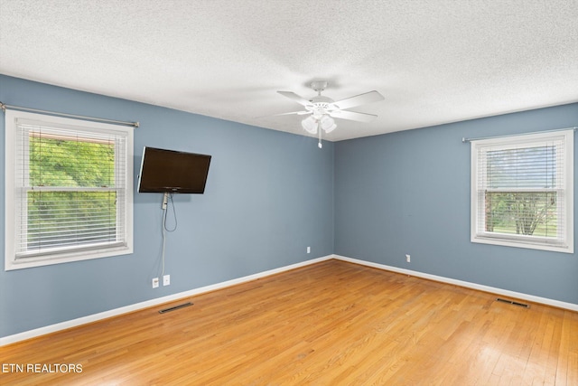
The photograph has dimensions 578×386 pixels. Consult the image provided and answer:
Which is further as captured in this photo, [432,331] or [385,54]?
[432,331]

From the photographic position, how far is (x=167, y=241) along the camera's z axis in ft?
12.3

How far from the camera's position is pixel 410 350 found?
104 inches

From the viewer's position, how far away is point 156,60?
2.40 metres

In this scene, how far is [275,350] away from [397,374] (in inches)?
40.4

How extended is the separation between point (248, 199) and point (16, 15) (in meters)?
3.25

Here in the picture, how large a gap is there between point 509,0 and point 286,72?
1.59 m

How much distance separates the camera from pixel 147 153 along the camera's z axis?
10.5ft

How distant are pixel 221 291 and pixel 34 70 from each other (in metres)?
3.18

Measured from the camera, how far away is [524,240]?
12.6ft

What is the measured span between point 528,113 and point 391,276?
9.81ft

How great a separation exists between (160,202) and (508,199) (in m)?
4.58

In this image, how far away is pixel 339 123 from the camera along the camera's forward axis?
4512 mm

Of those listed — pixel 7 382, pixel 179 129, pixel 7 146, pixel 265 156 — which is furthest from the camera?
pixel 265 156

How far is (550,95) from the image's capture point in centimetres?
318

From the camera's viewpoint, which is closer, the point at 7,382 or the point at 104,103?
the point at 7,382

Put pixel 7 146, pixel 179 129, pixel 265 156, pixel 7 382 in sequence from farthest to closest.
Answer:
pixel 265 156, pixel 179 129, pixel 7 146, pixel 7 382

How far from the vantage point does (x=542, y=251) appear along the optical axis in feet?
12.1

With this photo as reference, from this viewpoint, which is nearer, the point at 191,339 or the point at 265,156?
the point at 191,339

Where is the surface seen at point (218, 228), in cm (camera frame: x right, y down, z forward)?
(-102, 51, 425)

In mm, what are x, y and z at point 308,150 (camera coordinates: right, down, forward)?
(369, -807, 5605)

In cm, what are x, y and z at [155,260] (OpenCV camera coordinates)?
(-164, 84, 364)

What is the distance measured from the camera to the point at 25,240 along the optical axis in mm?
2820
